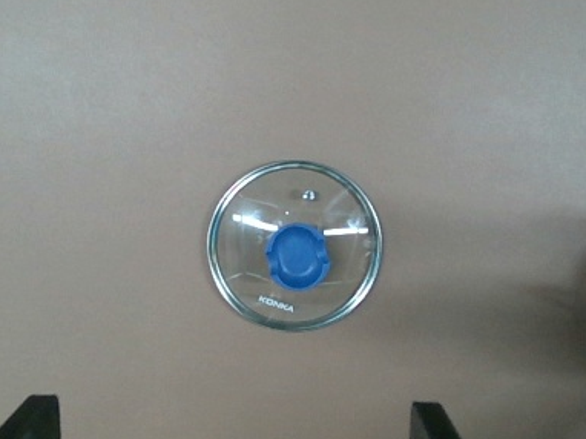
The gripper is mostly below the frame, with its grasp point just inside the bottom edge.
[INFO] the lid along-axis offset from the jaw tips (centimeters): 38
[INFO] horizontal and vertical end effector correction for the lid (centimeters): 3 right, 1 up
